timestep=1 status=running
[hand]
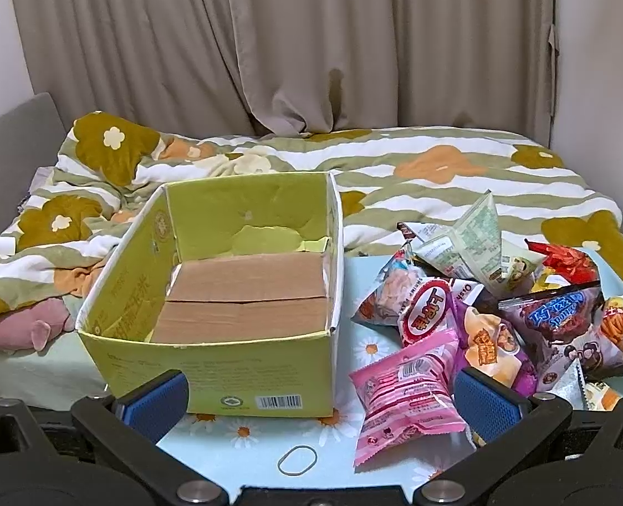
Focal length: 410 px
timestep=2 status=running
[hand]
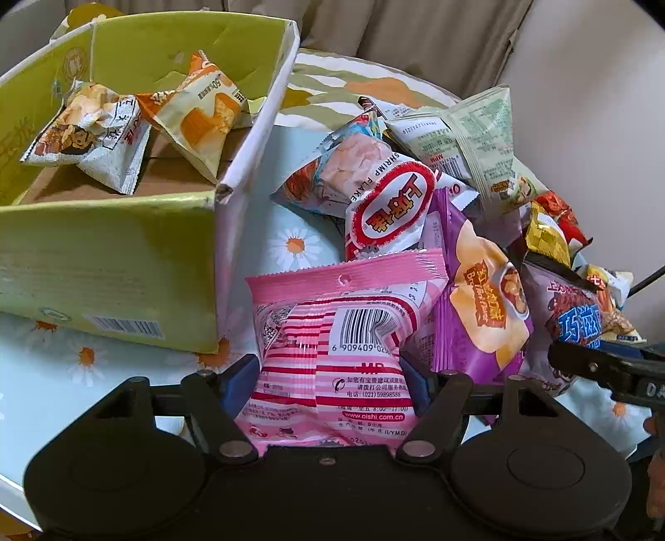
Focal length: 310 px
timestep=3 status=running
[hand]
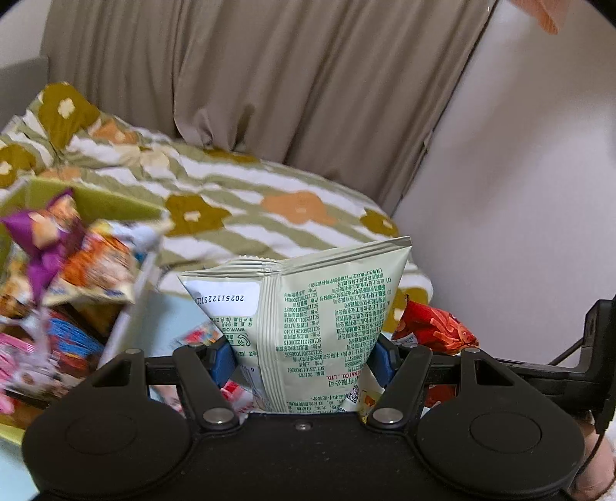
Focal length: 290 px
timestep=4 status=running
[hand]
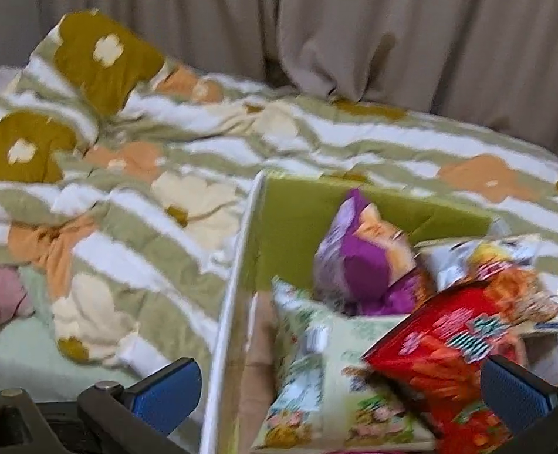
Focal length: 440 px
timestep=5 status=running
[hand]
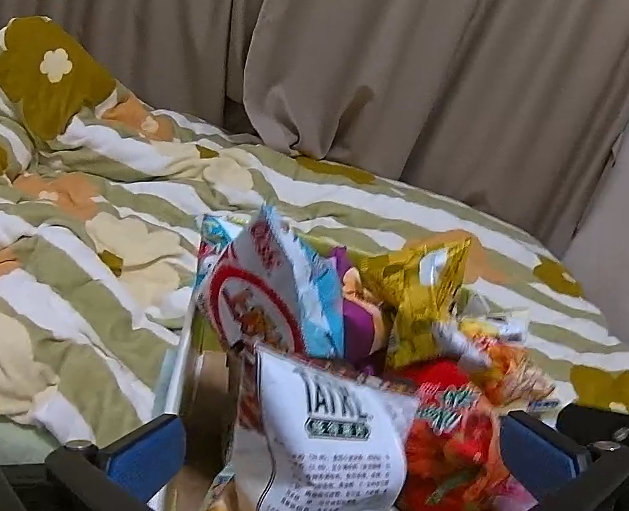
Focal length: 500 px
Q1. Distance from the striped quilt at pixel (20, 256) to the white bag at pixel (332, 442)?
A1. about 67.9 cm

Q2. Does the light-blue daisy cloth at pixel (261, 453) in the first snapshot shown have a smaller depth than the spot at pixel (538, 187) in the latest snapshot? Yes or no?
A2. yes

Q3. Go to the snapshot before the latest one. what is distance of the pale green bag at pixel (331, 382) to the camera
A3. about 23.9 cm

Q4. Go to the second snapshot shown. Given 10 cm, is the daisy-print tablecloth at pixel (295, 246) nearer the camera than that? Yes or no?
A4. no

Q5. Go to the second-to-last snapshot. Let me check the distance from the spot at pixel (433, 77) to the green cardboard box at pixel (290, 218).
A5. about 120.8 cm

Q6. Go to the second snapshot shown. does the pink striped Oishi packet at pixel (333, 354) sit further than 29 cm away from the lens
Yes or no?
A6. no

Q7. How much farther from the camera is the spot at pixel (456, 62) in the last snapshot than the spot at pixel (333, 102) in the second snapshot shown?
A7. 71.8 cm

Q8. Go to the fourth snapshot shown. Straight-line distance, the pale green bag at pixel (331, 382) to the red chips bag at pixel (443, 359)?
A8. about 6.5 cm

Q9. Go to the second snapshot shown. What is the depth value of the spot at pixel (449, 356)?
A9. about 14.9 cm

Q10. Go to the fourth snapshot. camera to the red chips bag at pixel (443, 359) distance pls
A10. about 22.0 cm

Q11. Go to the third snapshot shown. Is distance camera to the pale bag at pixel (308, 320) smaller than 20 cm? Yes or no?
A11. yes

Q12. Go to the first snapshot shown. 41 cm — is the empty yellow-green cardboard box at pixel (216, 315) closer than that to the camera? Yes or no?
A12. no

